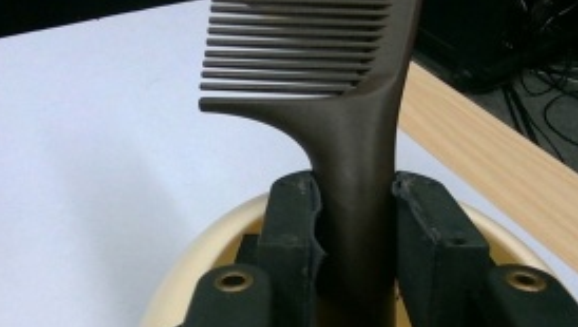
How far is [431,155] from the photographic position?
0.30 meters

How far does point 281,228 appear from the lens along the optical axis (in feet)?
0.26

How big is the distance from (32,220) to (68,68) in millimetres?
136

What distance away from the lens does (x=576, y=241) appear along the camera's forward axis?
25.6 centimetres

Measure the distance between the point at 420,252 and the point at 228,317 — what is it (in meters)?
0.04

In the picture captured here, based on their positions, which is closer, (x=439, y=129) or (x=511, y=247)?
(x=511, y=247)

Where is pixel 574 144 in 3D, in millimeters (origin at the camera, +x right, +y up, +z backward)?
(851, 57, -1314)

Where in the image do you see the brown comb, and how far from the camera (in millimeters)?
[349,205], 93 millimeters

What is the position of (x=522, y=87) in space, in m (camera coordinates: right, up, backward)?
(0.793, 0.259, -1.522)

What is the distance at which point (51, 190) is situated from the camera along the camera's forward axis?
24.2cm

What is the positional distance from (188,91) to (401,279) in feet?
0.82

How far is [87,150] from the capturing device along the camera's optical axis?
0.27 m

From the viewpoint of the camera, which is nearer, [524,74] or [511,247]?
[511,247]

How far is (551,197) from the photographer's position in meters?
0.28

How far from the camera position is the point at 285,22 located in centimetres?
9.4

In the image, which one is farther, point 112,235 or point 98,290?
point 112,235

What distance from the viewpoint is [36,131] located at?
275mm

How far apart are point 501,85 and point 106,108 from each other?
1498 millimetres
